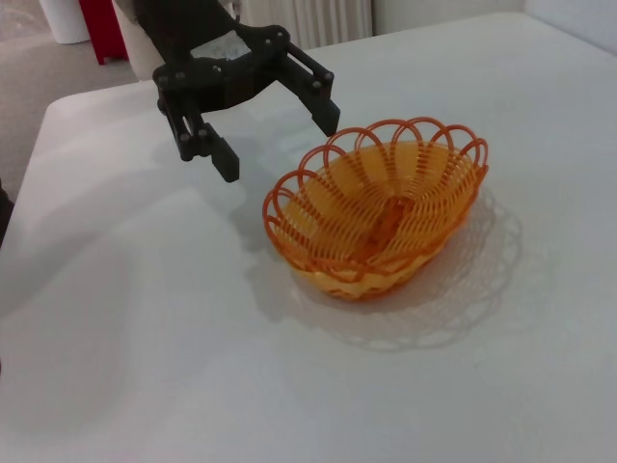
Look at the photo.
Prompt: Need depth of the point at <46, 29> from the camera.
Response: 3.567 metres.

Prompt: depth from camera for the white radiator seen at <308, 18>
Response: 1.750 metres.

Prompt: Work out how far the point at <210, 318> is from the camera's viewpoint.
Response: 0.354 metres.

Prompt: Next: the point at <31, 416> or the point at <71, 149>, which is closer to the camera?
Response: The point at <31, 416>.

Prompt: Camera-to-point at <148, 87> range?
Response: 0.696 metres.

